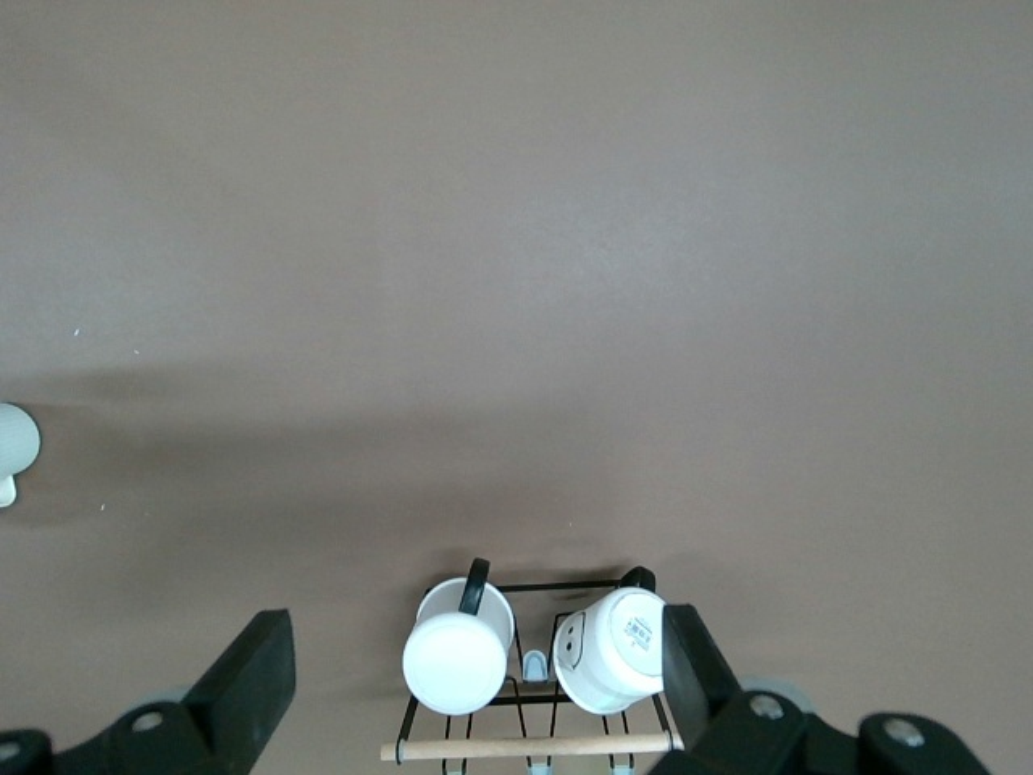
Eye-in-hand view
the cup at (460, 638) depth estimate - 51.1 centimeters
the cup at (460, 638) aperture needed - 8.0 centimeters
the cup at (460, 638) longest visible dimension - 12.5 centimeters
